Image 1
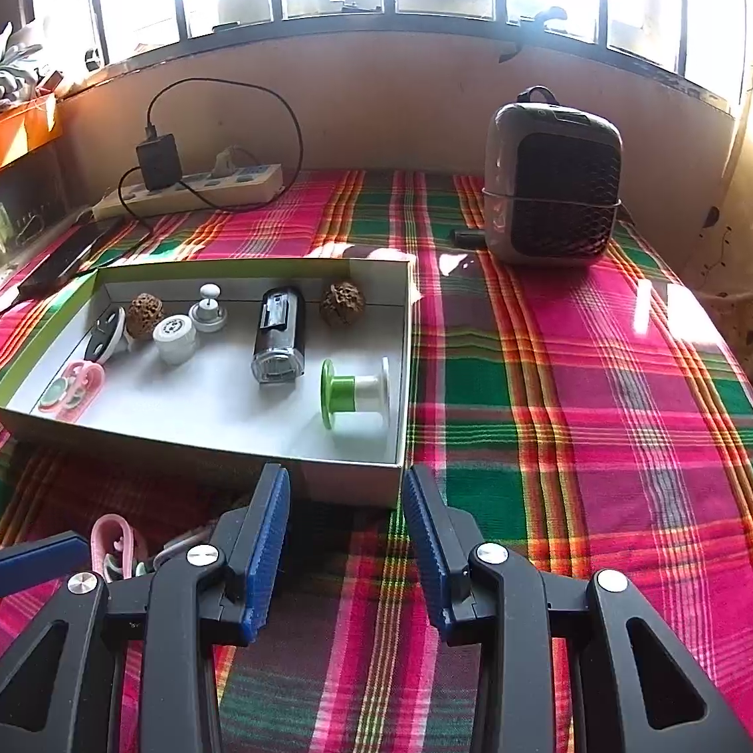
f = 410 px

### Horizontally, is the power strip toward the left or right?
left

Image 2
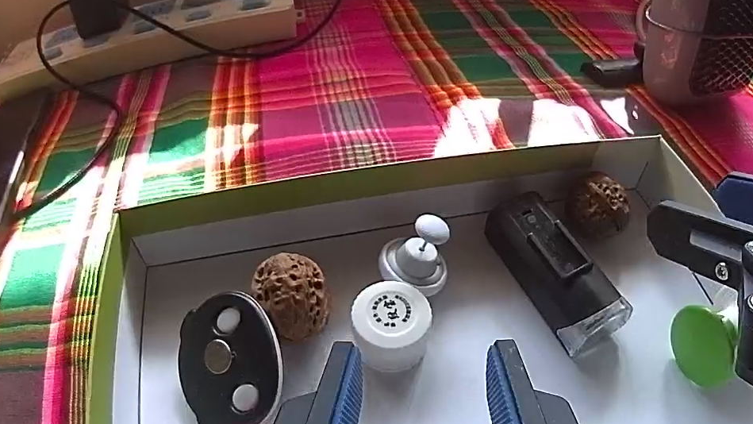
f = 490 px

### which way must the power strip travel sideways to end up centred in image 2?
right

